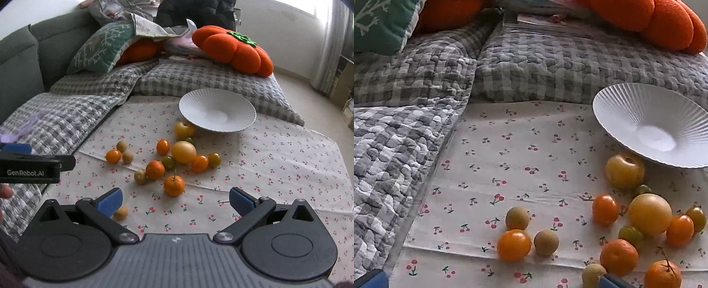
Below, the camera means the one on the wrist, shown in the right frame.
Could you estimate how far point <631, 86> is from the camera? Answer in cm.
The distance between the lens and point <631, 86> is 53.8 cm.
Which is nearer to us in this shot, point <527, 221> or point <537, 68>?
Of point <527, 221> and point <537, 68>, the one in front from the camera's view is point <527, 221>.
What's the depth to point <674, 0>? Answer in cm.
Seen from the camera, point <674, 0> lies at a depth of 60.5 cm.
Which lies at a shorter distance from the camera: point <444, 254> or point <660, 105>?
Between point <444, 254> and point <660, 105>, the one more in the foreground is point <444, 254>.
